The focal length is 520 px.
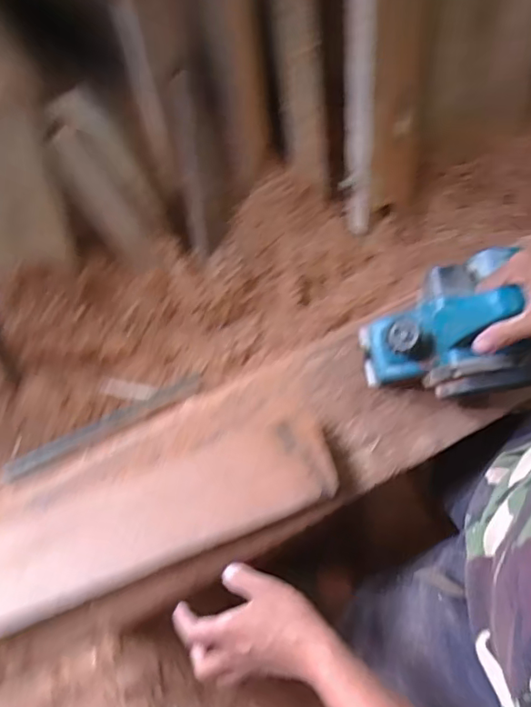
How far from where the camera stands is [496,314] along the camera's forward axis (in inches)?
19.92

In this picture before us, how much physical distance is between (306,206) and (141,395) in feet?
1.950

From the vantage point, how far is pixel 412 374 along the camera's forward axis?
62.6 cm

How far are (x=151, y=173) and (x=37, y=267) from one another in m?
0.324

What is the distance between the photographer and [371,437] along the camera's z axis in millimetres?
662

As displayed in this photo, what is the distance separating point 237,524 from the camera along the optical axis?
22.80 inches

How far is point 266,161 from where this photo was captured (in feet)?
3.739

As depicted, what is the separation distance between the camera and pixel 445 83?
1126 mm

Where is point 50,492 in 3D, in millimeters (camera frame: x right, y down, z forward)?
(-257, 166, 625)

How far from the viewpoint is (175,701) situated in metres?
1.119

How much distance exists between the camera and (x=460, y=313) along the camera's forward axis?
0.551 metres

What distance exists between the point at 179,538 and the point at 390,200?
89.8 cm

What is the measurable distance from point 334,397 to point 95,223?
0.720 meters

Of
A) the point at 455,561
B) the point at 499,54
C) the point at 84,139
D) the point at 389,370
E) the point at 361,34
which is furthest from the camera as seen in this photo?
the point at 499,54

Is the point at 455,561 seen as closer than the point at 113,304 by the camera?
Yes

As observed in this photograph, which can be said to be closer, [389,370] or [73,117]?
[389,370]

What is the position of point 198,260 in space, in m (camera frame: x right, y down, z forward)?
(-0.155, -0.216, 1.214)

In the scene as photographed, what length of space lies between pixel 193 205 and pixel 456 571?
3.028ft

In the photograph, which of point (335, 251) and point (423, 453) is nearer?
point (423, 453)

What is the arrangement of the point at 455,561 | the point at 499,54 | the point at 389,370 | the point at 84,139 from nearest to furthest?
the point at 455,561, the point at 389,370, the point at 84,139, the point at 499,54

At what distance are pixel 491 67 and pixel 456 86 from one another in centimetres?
9.7

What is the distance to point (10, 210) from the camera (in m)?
1.078

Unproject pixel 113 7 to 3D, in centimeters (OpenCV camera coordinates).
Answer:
(-26.8, -60.9, 92.1)
